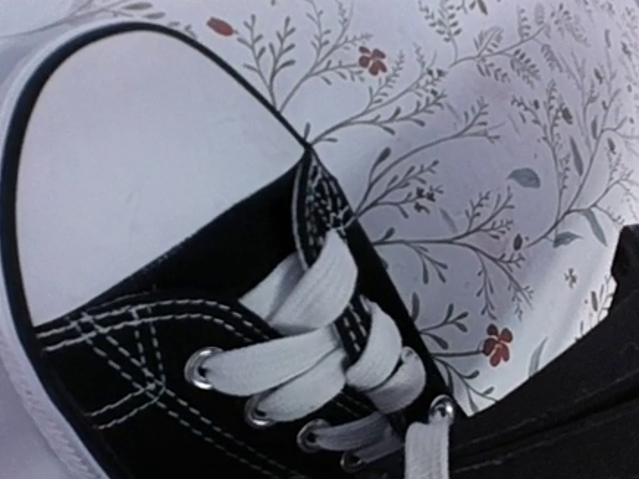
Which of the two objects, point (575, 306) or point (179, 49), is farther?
point (575, 306)

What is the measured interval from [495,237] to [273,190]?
0.130 meters

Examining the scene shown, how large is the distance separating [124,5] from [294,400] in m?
0.126

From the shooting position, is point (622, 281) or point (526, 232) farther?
point (526, 232)

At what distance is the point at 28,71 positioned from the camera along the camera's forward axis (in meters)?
0.084

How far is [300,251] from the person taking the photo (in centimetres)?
10.2

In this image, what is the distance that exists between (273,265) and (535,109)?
0.661ft

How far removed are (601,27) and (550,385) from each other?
1.191ft

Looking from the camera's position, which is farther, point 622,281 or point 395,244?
point 395,244

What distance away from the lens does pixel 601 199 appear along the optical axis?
26.2 cm

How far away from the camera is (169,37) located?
0.331 feet

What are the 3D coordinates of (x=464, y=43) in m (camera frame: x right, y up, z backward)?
(0.069, 0.095, -0.223)

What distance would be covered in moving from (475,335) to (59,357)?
14.8 cm

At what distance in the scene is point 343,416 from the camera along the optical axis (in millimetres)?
112

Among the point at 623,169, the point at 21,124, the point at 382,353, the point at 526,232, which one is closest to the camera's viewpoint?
the point at 21,124

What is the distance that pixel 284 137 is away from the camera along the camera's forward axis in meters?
0.112

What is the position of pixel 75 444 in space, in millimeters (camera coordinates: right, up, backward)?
(-49, -41, -87)

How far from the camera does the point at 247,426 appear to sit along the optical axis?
0.101 m

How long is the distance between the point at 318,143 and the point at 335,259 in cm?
7.2

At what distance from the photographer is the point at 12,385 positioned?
10.2 cm

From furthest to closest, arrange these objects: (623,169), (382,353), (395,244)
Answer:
1. (623,169)
2. (395,244)
3. (382,353)

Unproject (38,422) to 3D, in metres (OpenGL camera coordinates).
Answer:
(-0.060, -0.038, -0.090)

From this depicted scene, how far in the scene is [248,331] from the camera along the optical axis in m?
0.098
